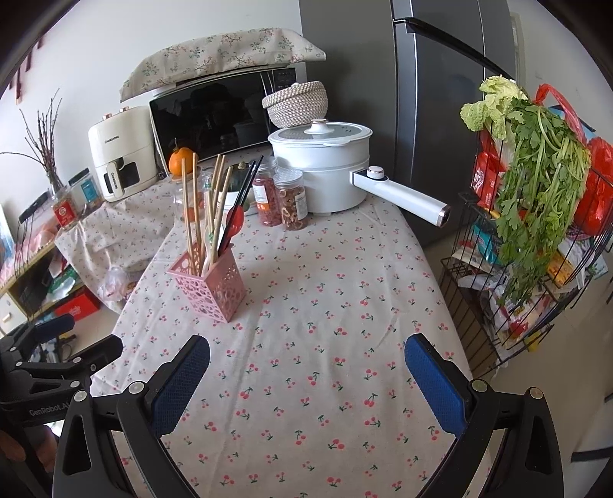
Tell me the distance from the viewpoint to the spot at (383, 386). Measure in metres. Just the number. 0.247
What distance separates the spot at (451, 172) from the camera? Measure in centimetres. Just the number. 65.3
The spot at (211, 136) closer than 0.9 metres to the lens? Yes
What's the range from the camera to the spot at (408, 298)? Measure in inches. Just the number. 13.4
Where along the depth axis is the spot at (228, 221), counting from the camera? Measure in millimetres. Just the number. 276
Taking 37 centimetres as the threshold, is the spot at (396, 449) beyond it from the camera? No
